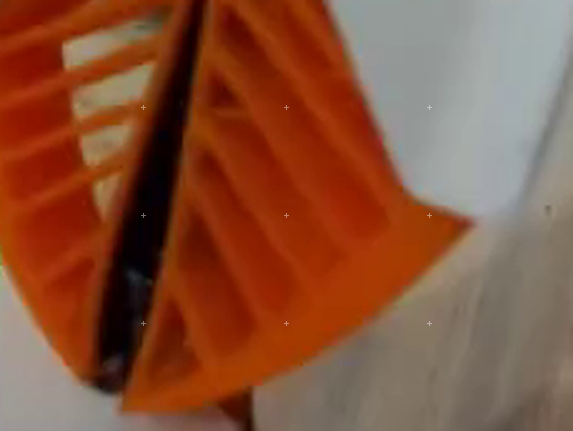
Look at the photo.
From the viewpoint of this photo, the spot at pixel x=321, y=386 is 37 cm away.
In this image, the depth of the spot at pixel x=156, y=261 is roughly 15 cm.
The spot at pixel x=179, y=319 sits 14 cm from the camera.
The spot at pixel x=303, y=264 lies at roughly 13 cm from the camera.
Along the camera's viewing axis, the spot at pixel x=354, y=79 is 11 cm out.
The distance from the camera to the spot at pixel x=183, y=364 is 14 cm.
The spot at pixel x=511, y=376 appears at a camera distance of 38 cm.
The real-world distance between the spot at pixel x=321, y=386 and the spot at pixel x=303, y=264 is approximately 25 cm.
